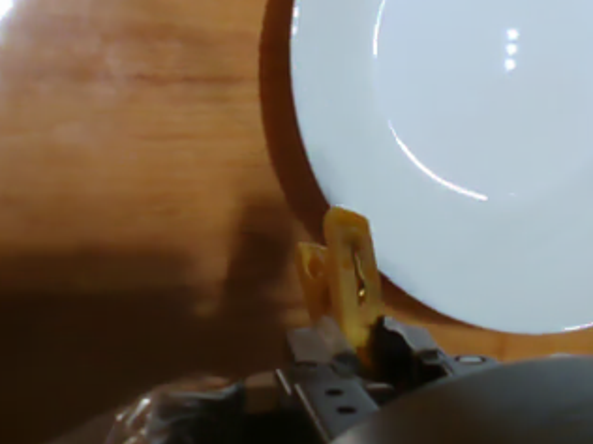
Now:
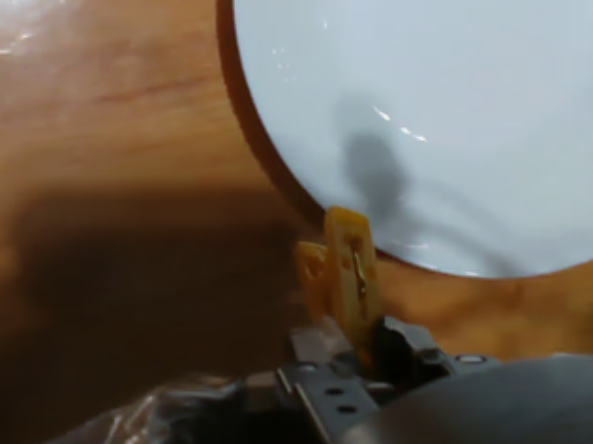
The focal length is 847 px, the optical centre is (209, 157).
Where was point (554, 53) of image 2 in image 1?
[572, 126]
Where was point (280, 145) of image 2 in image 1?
[311, 151]
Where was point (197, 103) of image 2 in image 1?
[230, 103]
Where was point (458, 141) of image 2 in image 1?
[470, 192]
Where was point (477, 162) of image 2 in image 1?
[485, 215]
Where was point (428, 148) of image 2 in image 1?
[442, 192]
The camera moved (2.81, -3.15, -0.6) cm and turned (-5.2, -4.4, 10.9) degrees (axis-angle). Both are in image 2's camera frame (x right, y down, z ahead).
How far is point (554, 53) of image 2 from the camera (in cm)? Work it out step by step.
Same point in image 1: (572, 126)
Lens distortion: small
Without the rotation = (572, 126) rotated by (5.2, 4.4, -10.9) degrees = (635, -32)
Shift in y = -32 - 53 = -85 px
Pixels from centre = -32 - 157 = -189 px
Depth = (focal length · move down - pixels from centre · move ahead) / shift = (847 · (-3.15) - (-189) · (-0.6)) / (-85) = (-2668.05 - 113.4) / (-85) = -2781.45 / (-85) = 32.7 cm
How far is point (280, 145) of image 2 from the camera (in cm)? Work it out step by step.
Same point in image 1: (311, 151)
Lens distortion: small
Without the rotation = (311, 151) rotated by (5.2, 4.4, -10.9) degrees = (368, 48)
Shift in y = 48 - 145 = -97 px
Pixels from centre = 48 - 157 = -109 px
Depth = (focal length · move down - pixels from centre · move ahead) / shift = (847 · (-3.15) - (-109) · (-0.6)) / (-97) = (-2668.05 - 65.4) / (-97) = -2733.45 / (-97) = 28.2 cm
